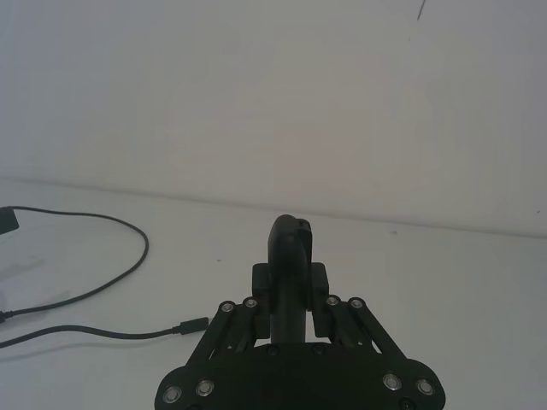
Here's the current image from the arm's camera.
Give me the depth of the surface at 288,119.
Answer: About 0.511 m from the camera.
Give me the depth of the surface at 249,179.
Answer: About 0.572 m from the camera.
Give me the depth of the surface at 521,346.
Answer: About 0.327 m from the camera.
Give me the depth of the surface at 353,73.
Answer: About 0.465 m from the camera.
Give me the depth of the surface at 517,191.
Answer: About 0.504 m from the camera.
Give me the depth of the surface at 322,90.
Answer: About 0.483 m from the camera.
